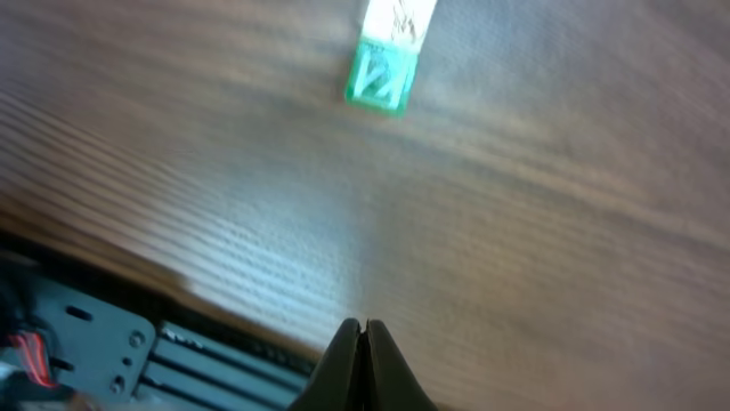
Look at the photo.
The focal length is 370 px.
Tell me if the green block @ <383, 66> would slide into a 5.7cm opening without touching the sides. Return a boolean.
True
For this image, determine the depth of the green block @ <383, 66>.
172mm.
